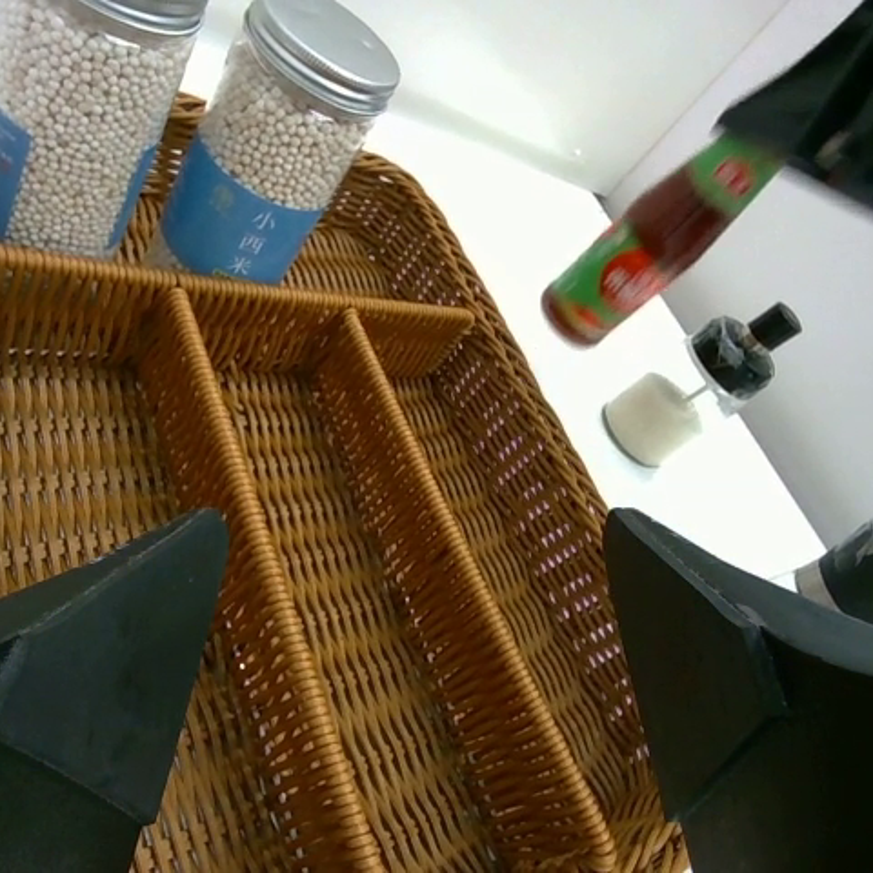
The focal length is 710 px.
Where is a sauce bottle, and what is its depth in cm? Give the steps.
Pixel: (668, 228)
Opposite edges: (561, 334), (751, 145)
Apparent size = sqrt((751 - 561)^2 + (334 - 145)^2) = 268 px
Actual size: about 14.7 cm
Distance from the camera = focal length * actual size / apparent size = 710 * 14.7 / 268 = 38.9 cm
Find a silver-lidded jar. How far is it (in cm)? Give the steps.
Pixel: (311, 77)
Opposite edges: (206, 117), (344, 173)
Apparent size = sqrt((344 - 206)^2 + (173 - 117)^2) = 149 px
Actual size: about 5.5 cm
Distance from the camera = focal length * actual size / apparent size = 710 * 5.5 / 149 = 26.2 cm
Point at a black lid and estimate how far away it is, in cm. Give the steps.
Pixel: (777, 326)
Opposite edges: (758, 339), (794, 315)
Apparent size = sqrt((794 - 758)^2 + (339 - 315)^2) = 43 px
Actual size: about 2.7 cm
Distance from the camera = focal length * actual size / apparent size = 710 * 2.7 / 43 = 44.6 cm
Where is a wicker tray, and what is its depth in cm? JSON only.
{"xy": [424, 764], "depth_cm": 28.0}
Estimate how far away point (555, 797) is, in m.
0.252
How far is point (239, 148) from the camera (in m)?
0.265
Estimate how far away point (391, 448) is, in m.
0.313
